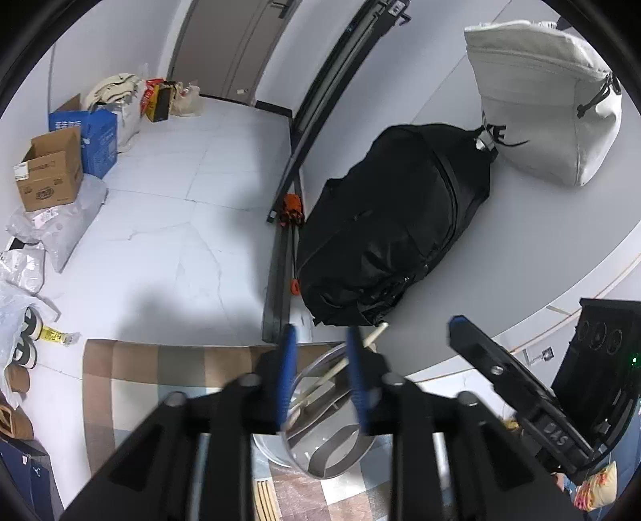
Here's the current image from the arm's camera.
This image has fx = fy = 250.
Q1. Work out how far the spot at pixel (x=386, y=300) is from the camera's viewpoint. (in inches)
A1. Approx. 17.4 inches

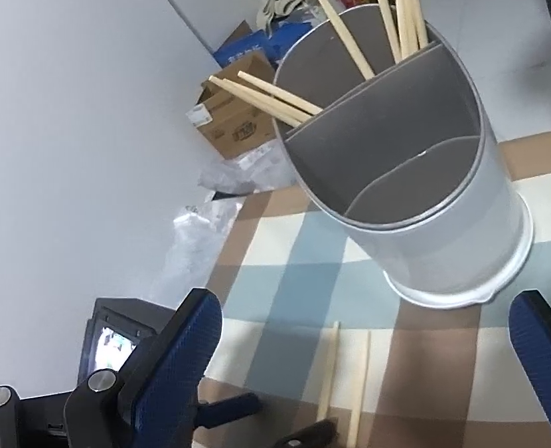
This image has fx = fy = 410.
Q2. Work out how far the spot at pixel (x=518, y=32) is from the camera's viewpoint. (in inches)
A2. Approx. 40.4 inches

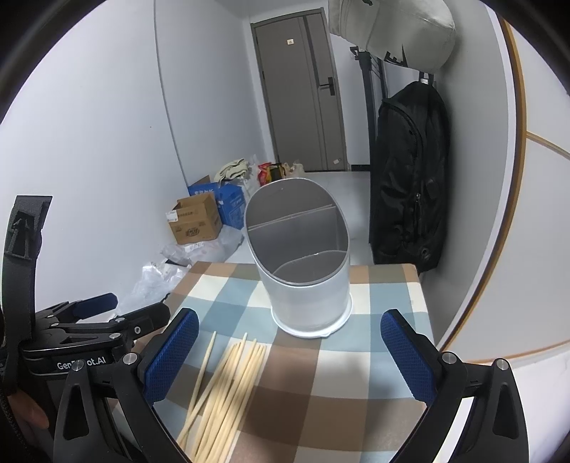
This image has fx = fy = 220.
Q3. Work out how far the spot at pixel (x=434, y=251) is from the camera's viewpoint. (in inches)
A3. Approx. 15.9 inches

